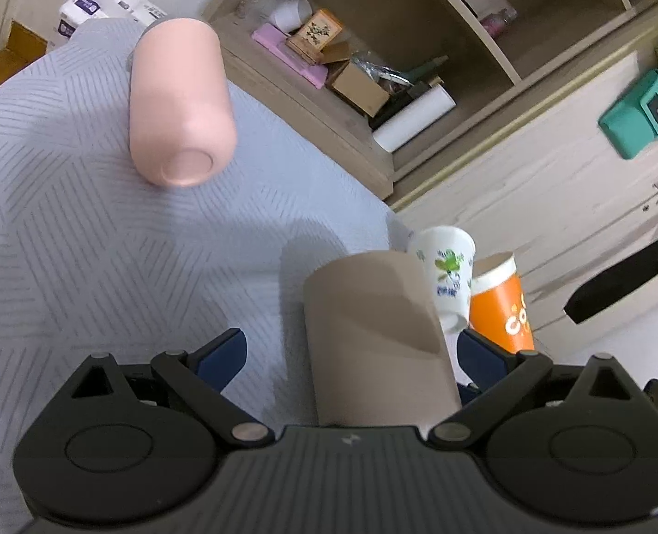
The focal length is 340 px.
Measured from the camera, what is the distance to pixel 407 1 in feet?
1.94

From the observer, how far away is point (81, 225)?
0.13 m

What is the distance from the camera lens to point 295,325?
0.20 metres

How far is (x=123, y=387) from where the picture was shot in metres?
0.07

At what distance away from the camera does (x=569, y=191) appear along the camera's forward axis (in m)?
0.56

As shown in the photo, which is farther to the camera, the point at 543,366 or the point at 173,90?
the point at 173,90

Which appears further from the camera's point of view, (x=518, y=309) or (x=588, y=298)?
(x=588, y=298)

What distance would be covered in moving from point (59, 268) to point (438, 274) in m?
0.26

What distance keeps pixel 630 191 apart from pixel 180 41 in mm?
837

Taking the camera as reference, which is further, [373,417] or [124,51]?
[124,51]

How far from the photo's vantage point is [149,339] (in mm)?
138

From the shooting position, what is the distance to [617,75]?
0.35 metres

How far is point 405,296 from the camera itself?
16.3 centimetres

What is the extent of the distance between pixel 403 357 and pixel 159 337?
0.11 meters

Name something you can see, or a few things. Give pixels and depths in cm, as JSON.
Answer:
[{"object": "tan cup", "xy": [371, 331], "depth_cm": 15.5}, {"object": "grey patterned cloth", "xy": [68, 226], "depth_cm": 12.8}, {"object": "pink cup", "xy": [181, 104], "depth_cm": 14.2}]

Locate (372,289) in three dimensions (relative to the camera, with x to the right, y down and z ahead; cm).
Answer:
(2.1, 1.1, 16.4)

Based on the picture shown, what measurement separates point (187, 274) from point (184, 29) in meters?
0.15

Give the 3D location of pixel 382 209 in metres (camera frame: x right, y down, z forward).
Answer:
(0.054, -0.059, 0.347)
